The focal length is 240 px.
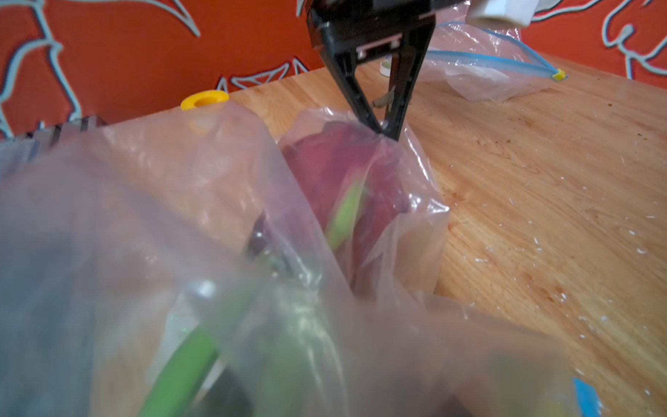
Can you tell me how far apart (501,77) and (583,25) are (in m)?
0.290

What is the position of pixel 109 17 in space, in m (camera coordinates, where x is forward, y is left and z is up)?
(0.290, 0.279, 0.221)

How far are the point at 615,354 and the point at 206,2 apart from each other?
0.526m

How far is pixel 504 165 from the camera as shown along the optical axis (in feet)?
0.847

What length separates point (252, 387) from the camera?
0.072m

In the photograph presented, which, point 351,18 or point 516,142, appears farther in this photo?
point 516,142

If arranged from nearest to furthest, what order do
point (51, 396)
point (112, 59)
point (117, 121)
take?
point (51, 396) → point (112, 59) → point (117, 121)

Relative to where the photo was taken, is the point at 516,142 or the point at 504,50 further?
the point at 504,50

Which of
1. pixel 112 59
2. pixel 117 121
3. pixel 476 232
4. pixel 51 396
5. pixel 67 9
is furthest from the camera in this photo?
pixel 117 121

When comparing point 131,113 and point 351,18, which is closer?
point 351,18

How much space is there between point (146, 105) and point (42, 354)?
1.112 ft

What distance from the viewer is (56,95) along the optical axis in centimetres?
30.4

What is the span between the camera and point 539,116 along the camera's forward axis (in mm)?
320

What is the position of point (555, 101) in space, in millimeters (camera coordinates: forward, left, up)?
(343, -314, 141)

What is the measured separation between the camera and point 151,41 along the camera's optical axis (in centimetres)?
32.3

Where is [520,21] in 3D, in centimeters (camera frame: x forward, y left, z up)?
(15.6, -12.2, 11.3)

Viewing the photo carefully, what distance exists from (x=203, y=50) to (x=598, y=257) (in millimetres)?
508

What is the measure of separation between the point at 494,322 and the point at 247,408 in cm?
15.5

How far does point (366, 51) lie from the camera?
0.496 feet

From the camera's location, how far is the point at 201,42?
35.4cm

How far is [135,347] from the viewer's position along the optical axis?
0.149m

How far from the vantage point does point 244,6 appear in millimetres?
356

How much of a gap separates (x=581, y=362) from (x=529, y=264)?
0.061 m
